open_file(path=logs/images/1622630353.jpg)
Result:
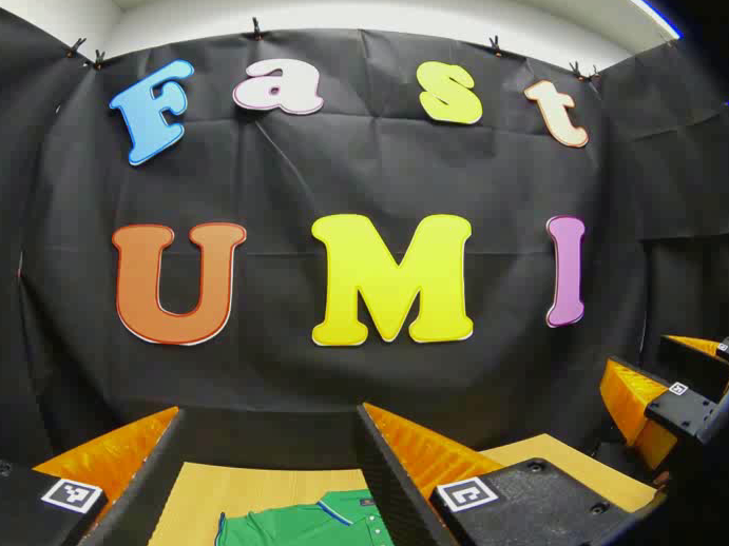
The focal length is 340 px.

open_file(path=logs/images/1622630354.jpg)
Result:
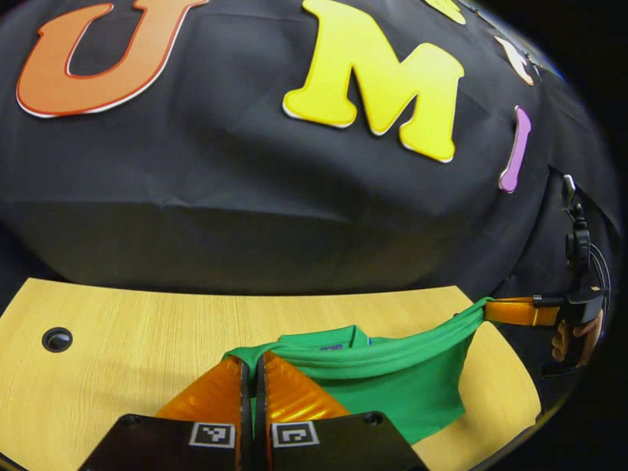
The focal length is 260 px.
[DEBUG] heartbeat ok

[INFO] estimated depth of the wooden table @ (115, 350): 22.5 cm
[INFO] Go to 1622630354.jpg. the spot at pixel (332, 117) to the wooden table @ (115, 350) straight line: 47.9 cm
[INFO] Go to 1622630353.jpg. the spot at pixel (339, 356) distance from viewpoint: 64.1 cm
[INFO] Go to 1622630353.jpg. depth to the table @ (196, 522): 35.9 cm
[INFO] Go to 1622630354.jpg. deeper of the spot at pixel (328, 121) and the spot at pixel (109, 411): The spot at pixel (328, 121)
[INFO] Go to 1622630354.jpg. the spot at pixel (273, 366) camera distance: 11.7 cm
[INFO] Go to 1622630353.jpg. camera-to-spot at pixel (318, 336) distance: 64.0 cm
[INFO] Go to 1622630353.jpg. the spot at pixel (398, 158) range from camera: 72.3 cm
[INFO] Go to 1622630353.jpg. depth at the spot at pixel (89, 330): 53.5 cm
